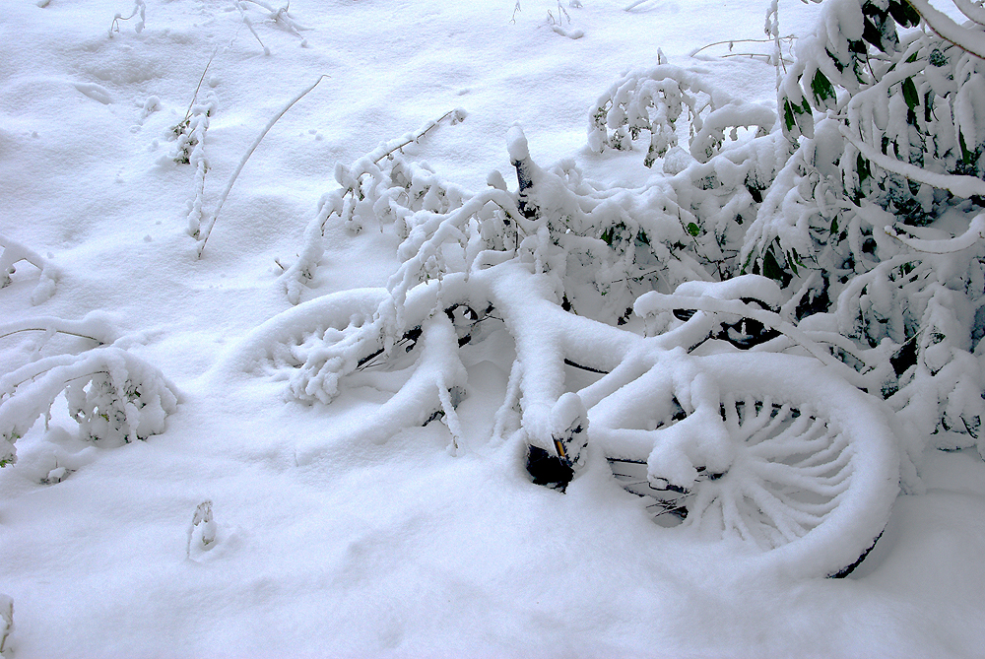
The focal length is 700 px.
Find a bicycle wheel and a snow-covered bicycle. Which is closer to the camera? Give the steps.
Bicycle wheel: pixel (776, 463), depth: about 159.7 cm
Snow-covered bicycle: pixel (607, 382), depth: about 183.8 cm
Compare the depths: 159.7 < 183.8
Answer: bicycle wheel
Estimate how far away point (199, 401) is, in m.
2.05
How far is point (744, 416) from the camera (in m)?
1.74
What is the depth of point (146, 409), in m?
1.91
